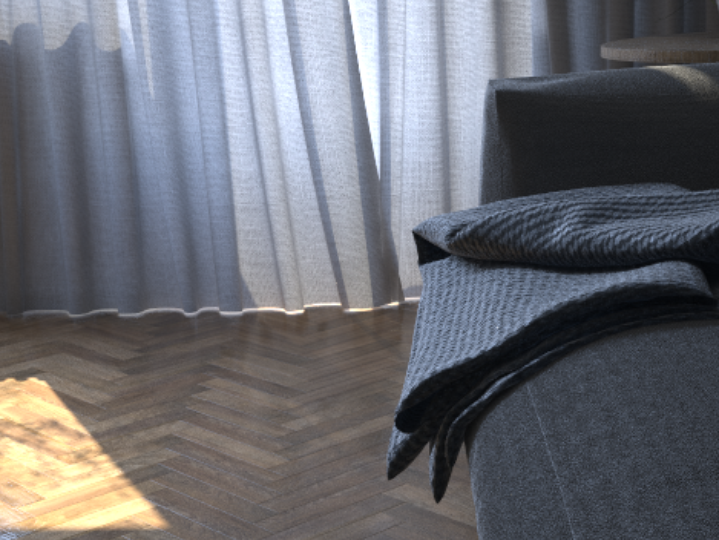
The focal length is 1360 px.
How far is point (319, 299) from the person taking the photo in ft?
10.6

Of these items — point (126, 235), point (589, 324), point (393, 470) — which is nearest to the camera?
point (589, 324)

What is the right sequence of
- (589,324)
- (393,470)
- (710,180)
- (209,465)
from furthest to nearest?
1. (209,465)
2. (710,180)
3. (393,470)
4. (589,324)

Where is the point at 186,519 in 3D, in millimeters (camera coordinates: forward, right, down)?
(1967, -253, 364)

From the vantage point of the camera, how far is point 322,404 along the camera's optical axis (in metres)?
2.48

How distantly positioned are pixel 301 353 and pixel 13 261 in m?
0.82

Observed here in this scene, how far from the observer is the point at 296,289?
10.3 feet

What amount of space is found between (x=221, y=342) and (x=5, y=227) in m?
0.65

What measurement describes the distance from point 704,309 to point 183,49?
6.55 feet

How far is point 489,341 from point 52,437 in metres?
1.16

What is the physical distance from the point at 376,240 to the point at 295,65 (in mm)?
444

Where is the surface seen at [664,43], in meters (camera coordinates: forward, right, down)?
(2.44, 0.53, -0.40)

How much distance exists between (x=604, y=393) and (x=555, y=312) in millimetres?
179

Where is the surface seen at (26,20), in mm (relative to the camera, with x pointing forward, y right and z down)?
(3124, -774, -580)

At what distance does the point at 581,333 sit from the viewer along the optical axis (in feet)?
4.46

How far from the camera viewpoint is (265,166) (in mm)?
3086

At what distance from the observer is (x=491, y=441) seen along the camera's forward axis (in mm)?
1284

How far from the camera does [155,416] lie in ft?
8.01

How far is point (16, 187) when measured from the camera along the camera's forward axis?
10.4 ft

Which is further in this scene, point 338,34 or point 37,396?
point 338,34

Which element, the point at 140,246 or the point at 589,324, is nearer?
the point at 589,324

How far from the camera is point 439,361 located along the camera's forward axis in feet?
4.87
